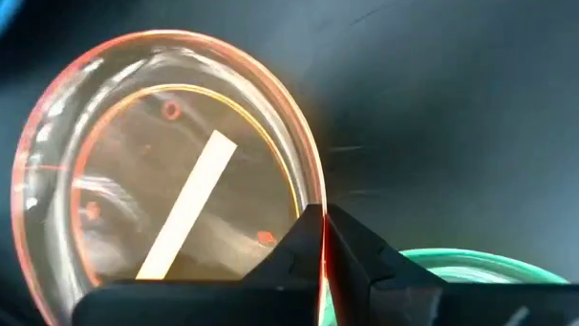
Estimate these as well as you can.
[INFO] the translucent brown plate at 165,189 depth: 6 in
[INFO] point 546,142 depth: 5 in
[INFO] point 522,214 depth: 5 in
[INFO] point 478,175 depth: 5 in
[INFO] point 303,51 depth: 5 in
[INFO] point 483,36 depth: 5 in
